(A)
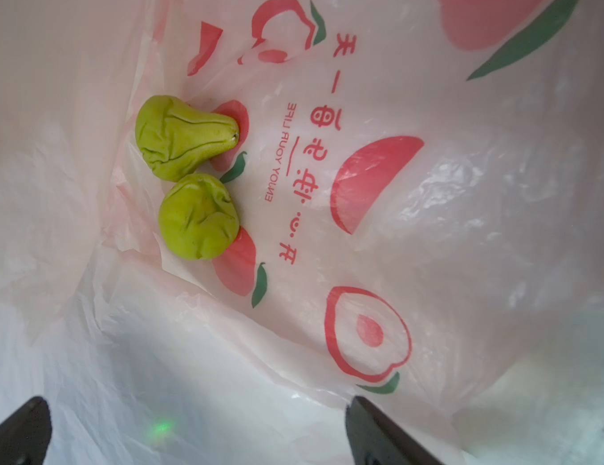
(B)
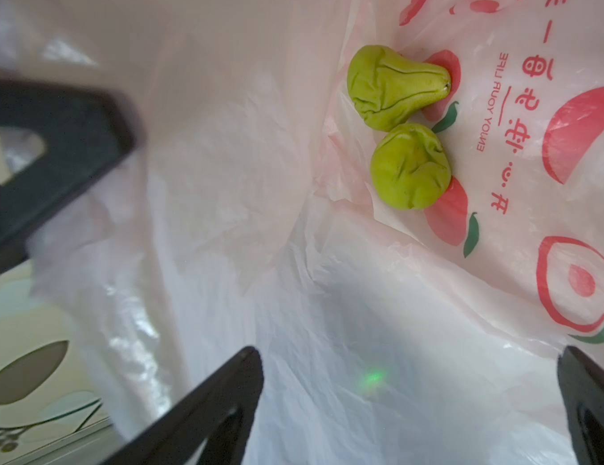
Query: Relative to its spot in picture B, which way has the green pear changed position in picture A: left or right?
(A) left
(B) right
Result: A
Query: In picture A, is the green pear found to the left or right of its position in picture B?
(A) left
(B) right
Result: A
